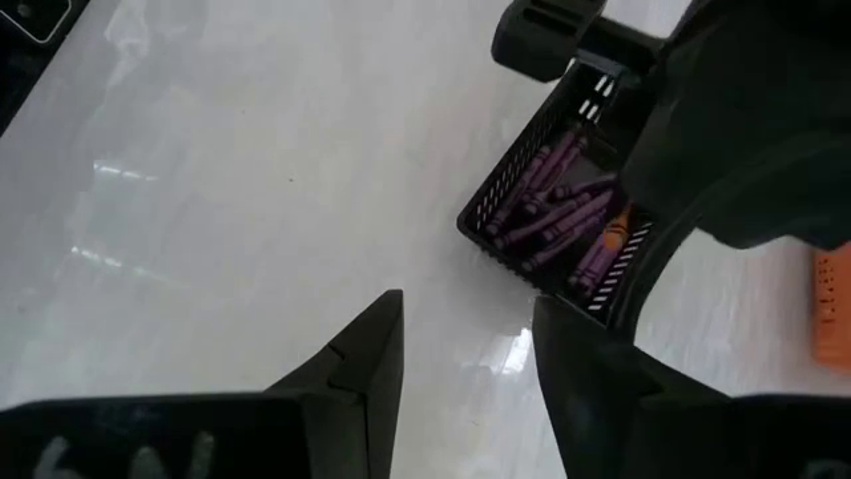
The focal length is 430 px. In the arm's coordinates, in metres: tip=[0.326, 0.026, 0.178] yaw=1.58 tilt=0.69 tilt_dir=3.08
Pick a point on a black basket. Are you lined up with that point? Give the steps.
Black basket: at (552, 214)
Spot straight below the gripper: (427, 359)
Gap right in the picture: about 0.088 m
Gap up in the picture: about 0.097 m
Picture right, in the arm's axes = (cos(yaw), sin(yaw)) = (cos(1.58), sin(1.58)) = (-0.009, 1.000)
Picture up, in the arm's axes = (-sin(yaw), cos(yaw)) = (-1.000, -0.009)
Move = gap right * picture right + gap up * picture up = 0.088 * (-0.009, 1.000) + 0.097 * (-1.000, -0.009) = (-0.098, 0.087) m
Target = tip + move = (0.326, 0.026) + (-0.098, 0.087) = (0.228, 0.113) m
Length of the move = sqrt((-0.098)^2 + 0.087^2) = 0.131 m
Lined up (within 0.02 m)? 0.131 >= 0.02, so no
